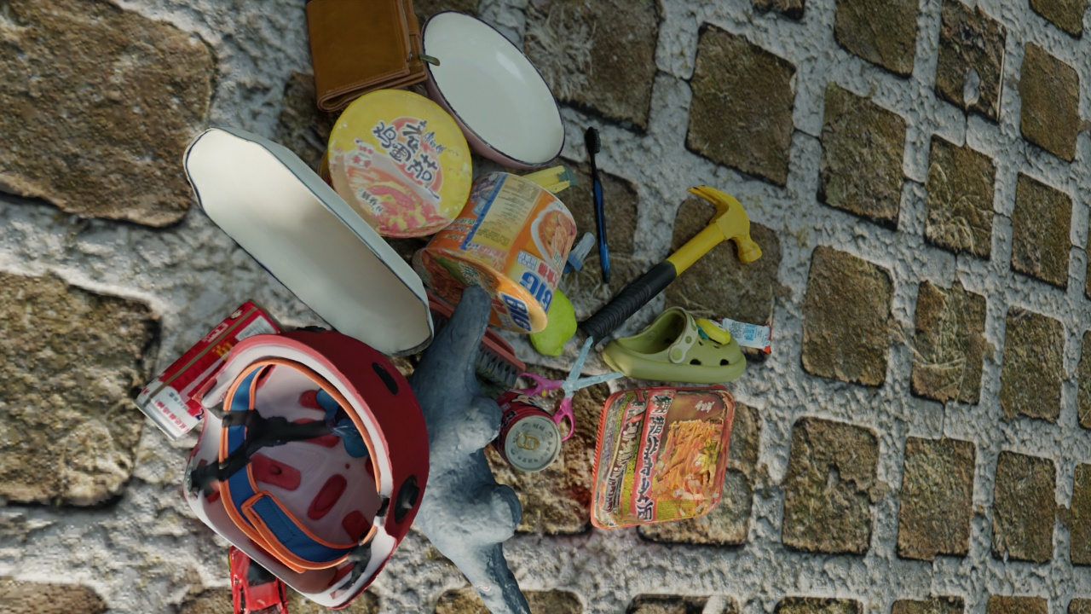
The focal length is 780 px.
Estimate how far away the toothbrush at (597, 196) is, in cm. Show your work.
Opposite edges: (591, 126), (603, 281)
Physical size across the view ≈ 18.7 cm
Size in pixels = √((603 − 591)² + (281 − 126)²) = 155 px
Depth = focal length × physical size / size in pixels = 780 × 18.7 / 155 = 94.1 cm
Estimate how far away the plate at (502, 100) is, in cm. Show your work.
Opposite edges: (429, 18), (548, 161)
Physical size across the view ≈ 19.6 cm
Size in pixels = √((548 − 429)² + (161 − 18)²) = 186 px
Depth = focal length × physical size / size in pixels = 780 × 19.6 / 186 = 82.2 cm
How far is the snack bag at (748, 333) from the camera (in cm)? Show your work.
Opposite edges: (719, 323), (771, 332)
Physical size across the view ≈ 7.0 cm
Size in pixels = √((771 − 719)² + (332 − 323)²) = 53 px
Depth = focal length × physical size / size in pixels = 780 × 7.0 / 53 = 103.0 cm
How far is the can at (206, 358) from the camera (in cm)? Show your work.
Opposite edges: (154, 423), (266, 311)
Physical size across the view ≈ 14.2 cm
Size in pixels = √((266 − 154)² + (423 − 311)²) = 158 px
Depth = focal length × physical size / size in pixels = 780 × 14.2 / 158 = 70.1 cm
